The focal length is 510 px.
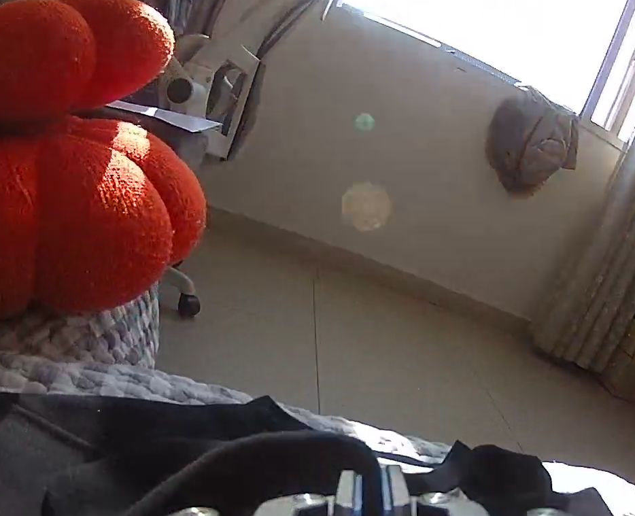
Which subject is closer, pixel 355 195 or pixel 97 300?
pixel 97 300

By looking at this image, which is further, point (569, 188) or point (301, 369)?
point (569, 188)

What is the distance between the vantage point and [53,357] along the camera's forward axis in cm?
33.7

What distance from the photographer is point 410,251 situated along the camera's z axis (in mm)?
2230

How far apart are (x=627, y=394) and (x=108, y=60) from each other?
96.53 inches

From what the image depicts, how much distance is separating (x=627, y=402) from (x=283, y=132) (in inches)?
78.02

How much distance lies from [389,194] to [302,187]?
37.3cm

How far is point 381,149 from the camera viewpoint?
212.3 cm

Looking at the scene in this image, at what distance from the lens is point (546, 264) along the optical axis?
2.233 metres

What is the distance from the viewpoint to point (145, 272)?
14.46 inches

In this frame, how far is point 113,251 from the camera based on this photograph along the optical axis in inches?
13.29

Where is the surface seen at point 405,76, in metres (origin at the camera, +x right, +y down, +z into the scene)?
(0.351, -0.781, 2.048)

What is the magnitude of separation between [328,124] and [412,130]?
354 mm

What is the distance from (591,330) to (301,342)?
143.6cm

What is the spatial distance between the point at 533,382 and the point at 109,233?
183.0 cm

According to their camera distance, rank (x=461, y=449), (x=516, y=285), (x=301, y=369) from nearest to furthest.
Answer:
1. (x=461, y=449)
2. (x=301, y=369)
3. (x=516, y=285)

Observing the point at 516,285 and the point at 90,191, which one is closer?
the point at 90,191

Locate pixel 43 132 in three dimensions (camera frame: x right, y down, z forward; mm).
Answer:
(-232, -116, 381)

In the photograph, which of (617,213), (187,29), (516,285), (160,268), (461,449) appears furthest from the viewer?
(516,285)

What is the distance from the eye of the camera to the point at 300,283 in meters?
1.886

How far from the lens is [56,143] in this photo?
35.9 centimetres

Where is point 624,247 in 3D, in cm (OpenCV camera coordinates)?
(133.9, -9.7, 196.1)

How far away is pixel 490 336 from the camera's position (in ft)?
6.928
